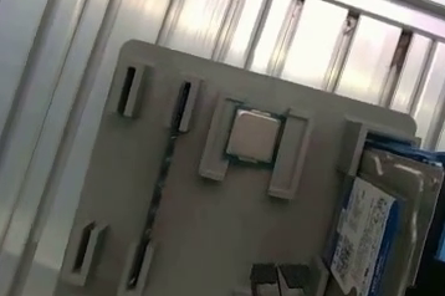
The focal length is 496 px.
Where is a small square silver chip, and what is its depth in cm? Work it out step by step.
Location: (254, 136)
Endpoints: (247, 160), (259, 112)
Apparent size = sqrt((259 - 247)**2 + (160 - 112)**2) = 49 px
Real size ~ 3.3 cm
Depth = focal length * real size / apparent size = 496 * 3.3 / 49 = 33.4 cm
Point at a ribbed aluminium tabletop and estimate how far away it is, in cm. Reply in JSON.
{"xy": [4, 40], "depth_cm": 33.9}
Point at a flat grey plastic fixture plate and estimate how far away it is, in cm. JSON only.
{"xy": [215, 232], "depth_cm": 33.0}
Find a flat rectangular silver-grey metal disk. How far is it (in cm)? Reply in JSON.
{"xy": [369, 227], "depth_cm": 25.0}
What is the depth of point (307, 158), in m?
0.332
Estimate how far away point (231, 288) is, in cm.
33.0
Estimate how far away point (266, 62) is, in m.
0.342
